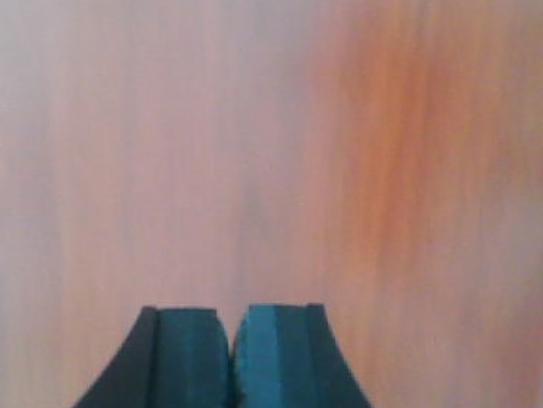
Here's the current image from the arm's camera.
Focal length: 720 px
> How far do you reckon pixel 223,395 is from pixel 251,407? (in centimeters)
0.5 centimetres.
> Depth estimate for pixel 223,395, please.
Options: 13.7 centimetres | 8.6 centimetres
8.6 centimetres
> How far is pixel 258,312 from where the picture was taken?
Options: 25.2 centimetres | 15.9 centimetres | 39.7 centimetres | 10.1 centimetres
10.1 centimetres
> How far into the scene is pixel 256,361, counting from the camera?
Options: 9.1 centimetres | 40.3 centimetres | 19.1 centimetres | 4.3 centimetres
9.1 centimetres
